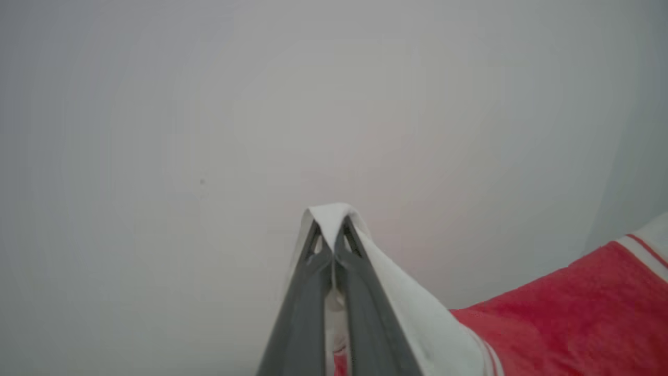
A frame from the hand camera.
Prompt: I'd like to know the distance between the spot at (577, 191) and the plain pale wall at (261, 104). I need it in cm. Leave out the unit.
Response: 53.6

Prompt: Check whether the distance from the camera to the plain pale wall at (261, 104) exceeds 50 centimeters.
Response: No.

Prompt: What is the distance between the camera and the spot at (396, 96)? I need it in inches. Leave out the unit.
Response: 13.8

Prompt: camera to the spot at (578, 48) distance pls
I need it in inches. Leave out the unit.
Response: 16.5

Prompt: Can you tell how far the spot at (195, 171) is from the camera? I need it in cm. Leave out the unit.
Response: 33.6

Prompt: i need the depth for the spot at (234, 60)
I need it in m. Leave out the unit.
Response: 0.313

